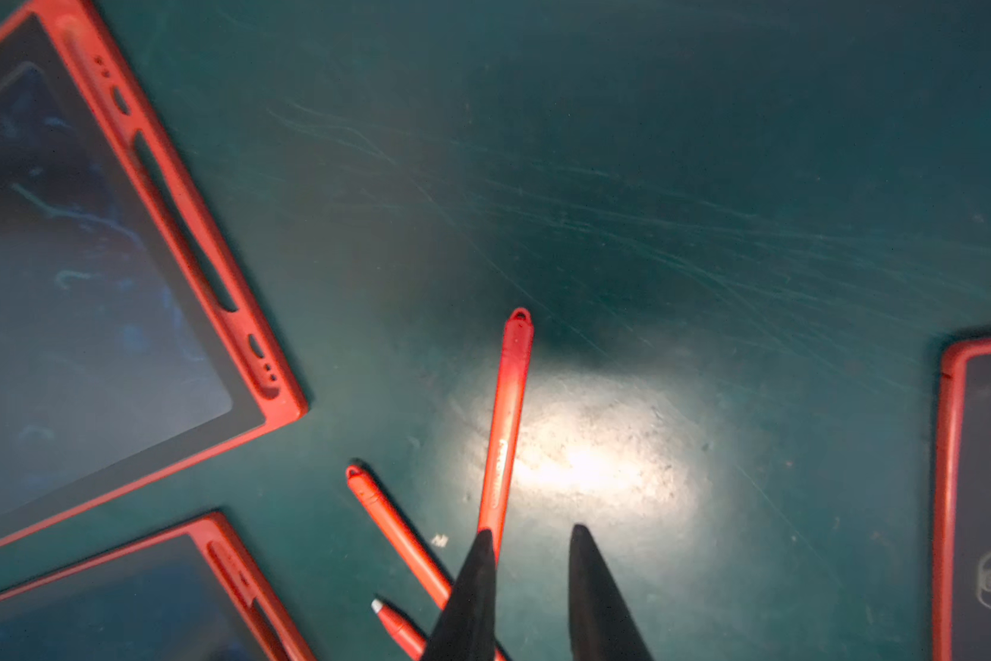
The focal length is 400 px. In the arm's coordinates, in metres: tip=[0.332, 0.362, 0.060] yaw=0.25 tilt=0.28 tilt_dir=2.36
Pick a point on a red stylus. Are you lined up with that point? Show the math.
Red stylus: at (517, 332)
Where the gripper would land: (546, 456)
Error right in the picture ≈ -0.010 m
Error up in the picture ≈ 0.042 m
Picture right, in the arm's axes = (cos(yaw), sin(yaw)) = (cos(0.25), sin(0.25)) = (0.969, 0.247)
Picture up, in the arm's axes = (-sin(yaw), cos(yaw)) = (-0.247, 0.969)
Move = error right × picture right + error up × picture up = -0.010 × (0.969, 0.247) + 0.042 × (-0.247, 0.969) = (-0.020, 0.038) m
New position = tip + move = (0.332, 0.362) + (-0.020, 0.038) = (0.312, 0.400) m
Length of the move = √((-0.020)² + 0.038²) = 0.043 m
Lined up (within 0.02 m)? 0.043 ≥ 0.02, so no
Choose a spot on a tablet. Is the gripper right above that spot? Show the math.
Tablet: at (120, 372)
Where the gripper would land: (546, 456)
Error right in the picture ≈ -0.162 m
Error up in the picture ≈ 0.022 m
Picture right, in the arm's axes = (cos(yaw), sin(yaw)) = (cos(0.25), sin(0.25)) = (0.969, 0.247)
Picture up, in the arm's axes = (-sin(yaw), cos(yaw)) = (-0.247, 0.969)
Move = error right × picture right + error up × picture up = -0.162 × (0.969, 0.247) + 0.022 × (-0.247, 0.969) = (-0.162, -0.019) m
New position = tip + move = (0.332, 0.362) + (-0.162, -0.019) = (0.170, 0.343) m
Length of the move = √((-0.162)² + (-0.019)²) = 0.163 m
Lined up (within 0.02 m)? 0.163 ≥ 0.02, so no
